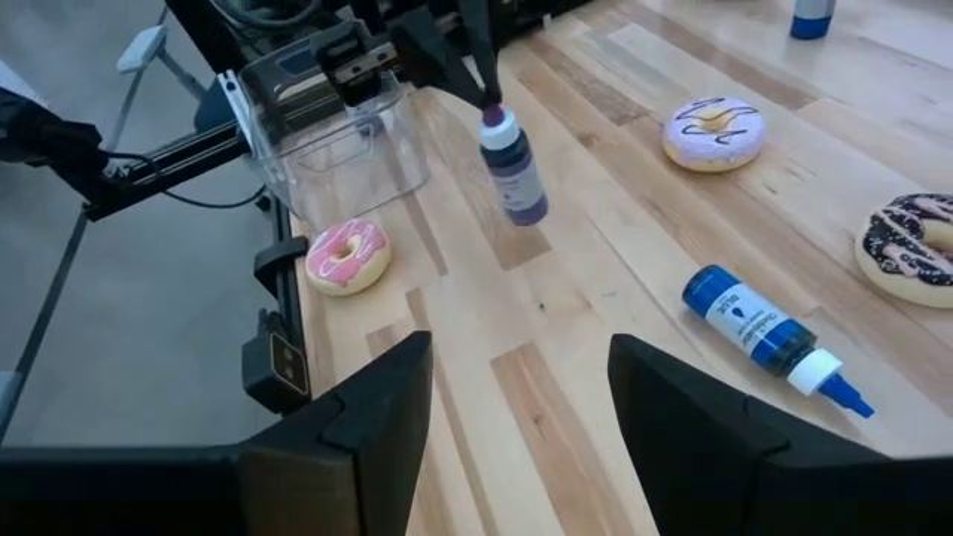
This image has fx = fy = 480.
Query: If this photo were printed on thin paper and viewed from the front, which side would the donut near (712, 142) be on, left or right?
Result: right
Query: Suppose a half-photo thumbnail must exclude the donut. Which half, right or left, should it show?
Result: left
